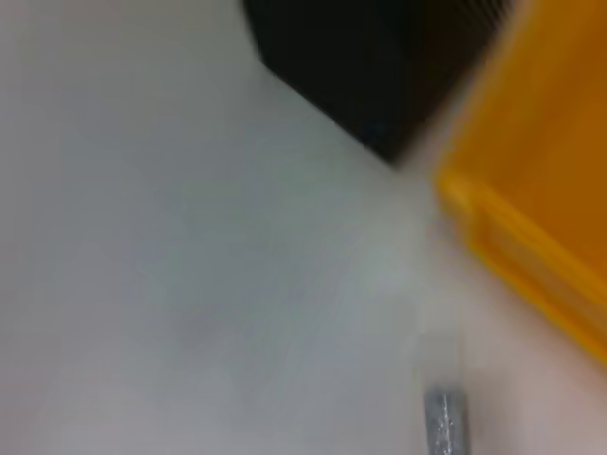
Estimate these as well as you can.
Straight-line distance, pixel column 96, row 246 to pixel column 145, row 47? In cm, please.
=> Pixel column 96, row 246 and pixel column 145, row 47 sit about 8.5 cm from each other.
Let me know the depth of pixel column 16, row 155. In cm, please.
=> Seen from the camera, pixel column 16, row 155 lies at a depth of 23.7 cm.
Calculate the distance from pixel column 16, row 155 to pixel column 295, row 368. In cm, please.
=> Taking depth into account, pixel column 16, row 155 and pixel column 295, row 368 are 14.2 cm apart.
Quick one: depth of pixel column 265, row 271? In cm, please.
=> The z-distance from the camera to pixel column 265, row 271 is 22.1 cm.
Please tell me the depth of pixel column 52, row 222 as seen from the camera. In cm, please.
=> From where the picture was taken, pixel column 52, row 222 is about 23.0 cm away.
